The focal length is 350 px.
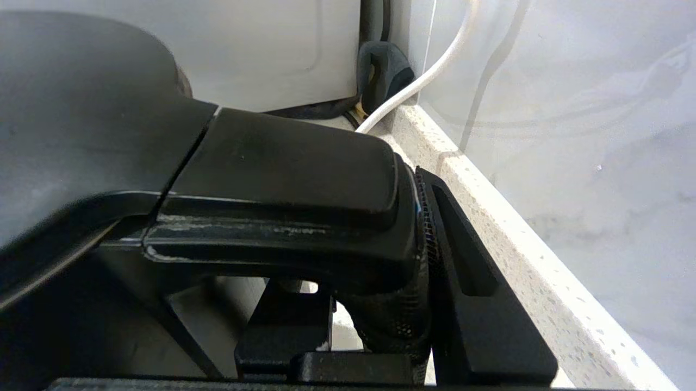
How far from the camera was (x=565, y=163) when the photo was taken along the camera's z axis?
0.205 m

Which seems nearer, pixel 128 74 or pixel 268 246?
pixel 268 246

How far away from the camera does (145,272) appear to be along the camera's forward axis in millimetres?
67

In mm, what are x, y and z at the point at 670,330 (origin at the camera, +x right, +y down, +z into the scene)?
(154, 64, 170)

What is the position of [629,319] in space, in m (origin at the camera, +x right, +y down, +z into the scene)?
(0.150, 0.065, 0.188)

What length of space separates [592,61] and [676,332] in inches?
5.44

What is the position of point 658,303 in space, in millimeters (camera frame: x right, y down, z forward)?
(151, 52, 172)

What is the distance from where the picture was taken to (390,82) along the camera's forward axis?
1.145 feet

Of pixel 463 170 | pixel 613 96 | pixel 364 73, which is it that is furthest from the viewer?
pixel 364 73

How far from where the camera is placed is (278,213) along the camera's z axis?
0.066 meters

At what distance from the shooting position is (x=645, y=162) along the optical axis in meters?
0.163

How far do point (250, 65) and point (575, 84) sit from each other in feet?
0.860

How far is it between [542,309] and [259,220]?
22.4cm

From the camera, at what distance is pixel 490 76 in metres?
0.248

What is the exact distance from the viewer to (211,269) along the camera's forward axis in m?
0.068

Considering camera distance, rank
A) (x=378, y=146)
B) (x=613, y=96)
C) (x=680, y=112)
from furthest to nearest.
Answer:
(x=613, y=96)
(x=680, y=112)
(x=378, y=146)

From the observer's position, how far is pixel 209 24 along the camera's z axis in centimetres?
28.7

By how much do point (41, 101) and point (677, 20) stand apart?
214mm

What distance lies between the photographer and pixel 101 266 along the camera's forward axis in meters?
0.064

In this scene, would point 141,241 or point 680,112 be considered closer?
point 141,241

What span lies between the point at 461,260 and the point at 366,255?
0.032 meters

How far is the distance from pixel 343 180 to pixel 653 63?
0.537ft

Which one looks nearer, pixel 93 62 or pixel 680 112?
pixel 93 62
